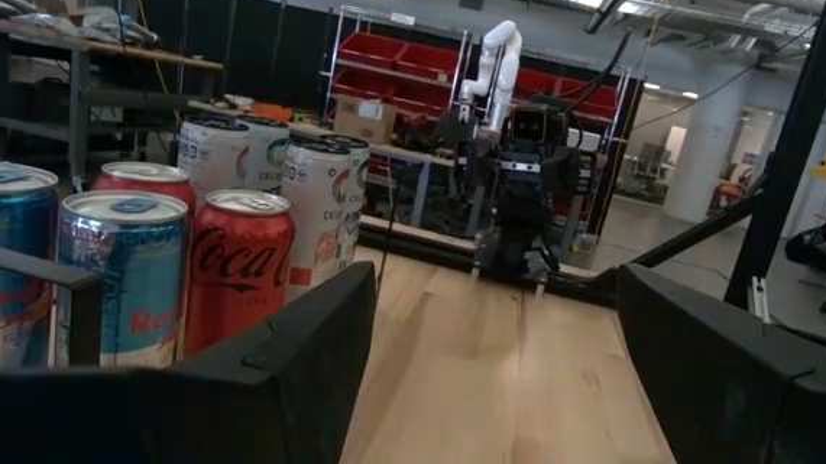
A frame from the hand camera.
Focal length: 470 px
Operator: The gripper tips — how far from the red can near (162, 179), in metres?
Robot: About 0.312m
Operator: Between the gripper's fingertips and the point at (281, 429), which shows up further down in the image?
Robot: The point at (281, 429)
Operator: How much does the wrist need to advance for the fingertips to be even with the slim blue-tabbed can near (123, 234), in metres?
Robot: About 0.103m
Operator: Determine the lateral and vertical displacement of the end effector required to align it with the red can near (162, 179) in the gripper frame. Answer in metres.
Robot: 0.223m to the left and 0.037m down
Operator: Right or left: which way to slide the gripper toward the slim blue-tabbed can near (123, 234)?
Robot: Left
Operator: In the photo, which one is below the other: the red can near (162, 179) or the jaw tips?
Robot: The jaw tips
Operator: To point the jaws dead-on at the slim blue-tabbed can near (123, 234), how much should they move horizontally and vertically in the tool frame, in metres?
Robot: 0.171m to the left and 0.030m down
